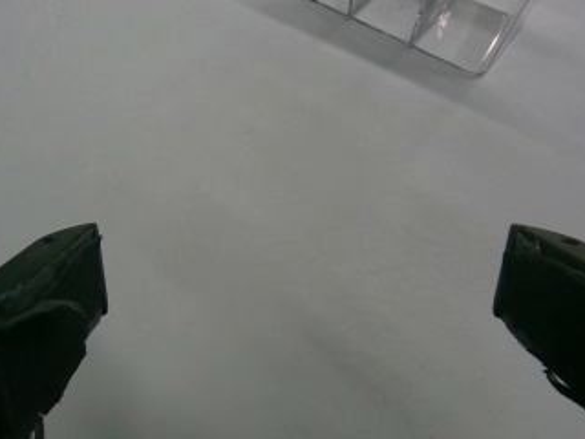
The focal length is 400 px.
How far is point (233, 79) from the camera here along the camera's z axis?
22.5 centimetres

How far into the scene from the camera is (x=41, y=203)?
0.190 meters

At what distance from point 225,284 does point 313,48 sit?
0.489ft

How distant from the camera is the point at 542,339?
81 mm

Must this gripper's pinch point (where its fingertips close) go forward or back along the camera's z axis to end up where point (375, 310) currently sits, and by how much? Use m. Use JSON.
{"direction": "forward", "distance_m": 0.060}

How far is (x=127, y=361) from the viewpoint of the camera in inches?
6.30

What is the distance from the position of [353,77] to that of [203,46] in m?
0.092

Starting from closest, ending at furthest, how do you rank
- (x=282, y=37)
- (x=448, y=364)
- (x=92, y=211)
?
(x=448, y=364) → (x=92, y=211) → (x=282, y=37)

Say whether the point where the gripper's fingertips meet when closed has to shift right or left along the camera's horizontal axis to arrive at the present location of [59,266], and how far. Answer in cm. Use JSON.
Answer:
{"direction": "left", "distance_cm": 4.2}

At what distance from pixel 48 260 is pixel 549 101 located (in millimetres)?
246

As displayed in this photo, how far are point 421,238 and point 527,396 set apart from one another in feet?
0.237

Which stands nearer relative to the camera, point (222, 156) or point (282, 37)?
point (222, 156)

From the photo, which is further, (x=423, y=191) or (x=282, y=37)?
(x=282, y=37)

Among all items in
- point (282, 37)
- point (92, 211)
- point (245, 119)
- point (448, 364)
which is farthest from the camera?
point (282, 37)

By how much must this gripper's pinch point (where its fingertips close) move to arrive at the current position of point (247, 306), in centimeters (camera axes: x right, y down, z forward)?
(-1.9, 3.1, 5.8)

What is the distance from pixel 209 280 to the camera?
6.90 inches

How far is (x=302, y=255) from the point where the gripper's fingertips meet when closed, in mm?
70

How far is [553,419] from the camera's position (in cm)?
15.7

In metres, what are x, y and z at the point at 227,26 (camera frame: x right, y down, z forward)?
(-0.041, -0.120, 0.244)

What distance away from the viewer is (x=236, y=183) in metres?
0.196

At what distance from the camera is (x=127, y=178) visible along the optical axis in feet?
0.645

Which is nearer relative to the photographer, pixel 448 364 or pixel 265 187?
pixel 448 364

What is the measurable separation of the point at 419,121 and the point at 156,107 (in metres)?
0.143

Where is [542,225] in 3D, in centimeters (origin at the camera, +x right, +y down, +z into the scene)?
(11.4, 0.3, 19.0)

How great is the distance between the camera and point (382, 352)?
0.542 ft

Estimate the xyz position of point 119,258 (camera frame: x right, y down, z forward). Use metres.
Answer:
(-0.080, 0.018, 0.178)

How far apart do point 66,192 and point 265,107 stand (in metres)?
0.113
